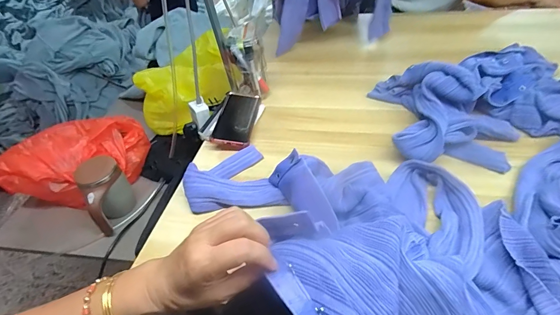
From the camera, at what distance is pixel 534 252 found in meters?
0.396

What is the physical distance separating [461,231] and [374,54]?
61.0 centimetres

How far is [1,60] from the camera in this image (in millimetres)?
2113

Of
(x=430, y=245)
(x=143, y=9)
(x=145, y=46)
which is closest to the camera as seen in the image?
(x=430, y=245)

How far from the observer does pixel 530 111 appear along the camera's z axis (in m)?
0.591

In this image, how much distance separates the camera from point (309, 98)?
75.7 centimetres

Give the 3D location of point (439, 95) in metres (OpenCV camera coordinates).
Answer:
(0.302, -0.117, 0.612)

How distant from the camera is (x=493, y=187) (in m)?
0.510

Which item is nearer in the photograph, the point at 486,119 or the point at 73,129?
the point at 486,119

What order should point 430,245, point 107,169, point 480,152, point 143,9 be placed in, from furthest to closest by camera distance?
point 143,9, point 107,169, point 480,152, point 430,245

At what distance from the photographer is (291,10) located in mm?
853

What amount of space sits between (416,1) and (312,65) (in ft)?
1.906

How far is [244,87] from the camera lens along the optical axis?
0.777m

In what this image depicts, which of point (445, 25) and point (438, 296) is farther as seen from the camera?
point (445, 25)

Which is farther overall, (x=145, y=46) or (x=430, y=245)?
(x=145, y=46)

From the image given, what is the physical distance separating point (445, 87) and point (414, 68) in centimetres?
8.6

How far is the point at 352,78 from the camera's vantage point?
81.3 centimetres

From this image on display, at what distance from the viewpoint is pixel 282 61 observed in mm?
918

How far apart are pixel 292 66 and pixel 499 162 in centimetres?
55.0

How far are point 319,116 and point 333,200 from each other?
0.278m

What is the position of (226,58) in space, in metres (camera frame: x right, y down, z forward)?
(-0.118, -0.220, 0.715)

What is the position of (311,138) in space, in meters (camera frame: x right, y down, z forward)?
(0.063, -0.039, 0.653)

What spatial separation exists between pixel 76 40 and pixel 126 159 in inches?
54.50
